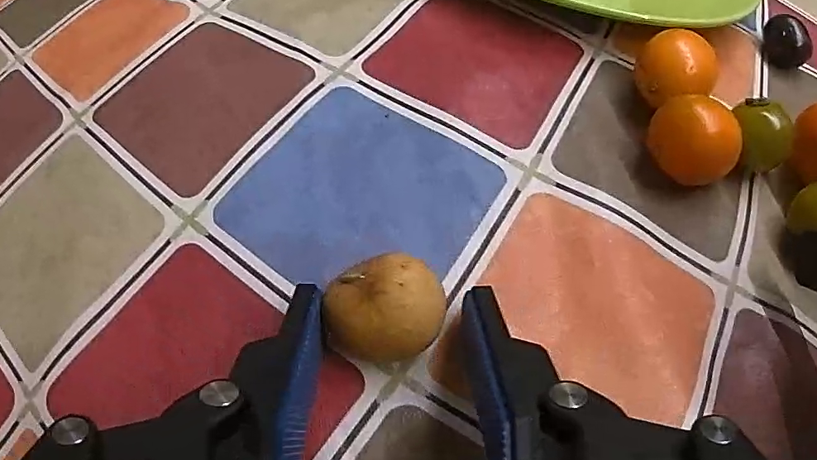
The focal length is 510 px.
Input: If the green tomato at (768, 129) rolls and bumps the brown round fruit at (382, 309), does the brown round fruit at (382, 309) get pushed right or left as the camera sees it?
Output: left
Input: In a mirror-image copy of the picture, is the brown round fruit at (382, 309) farther right than the green tomato at (768, 129)?
Output: yes
